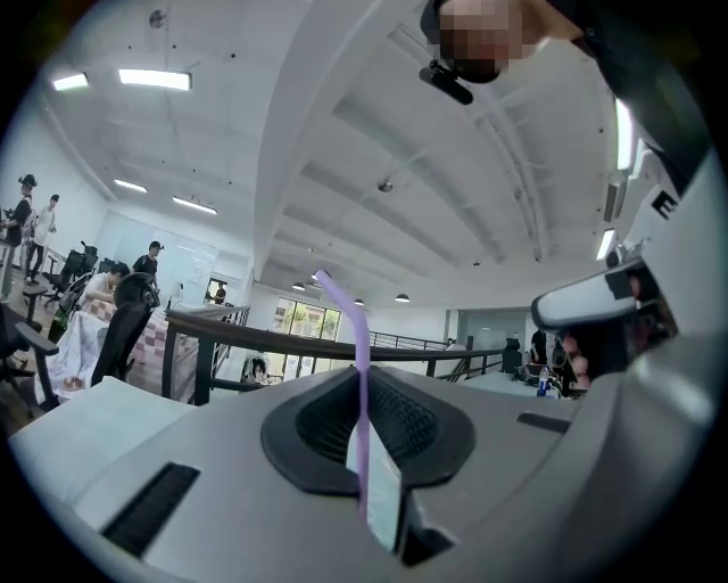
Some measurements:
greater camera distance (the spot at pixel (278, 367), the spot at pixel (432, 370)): the spot at pixel (278, 367)
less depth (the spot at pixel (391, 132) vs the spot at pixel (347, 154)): the spot at pixel (391, 132)
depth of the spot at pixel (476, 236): 3.6 m
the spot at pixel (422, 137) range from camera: 1.9 m
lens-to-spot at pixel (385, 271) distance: 7.1 m
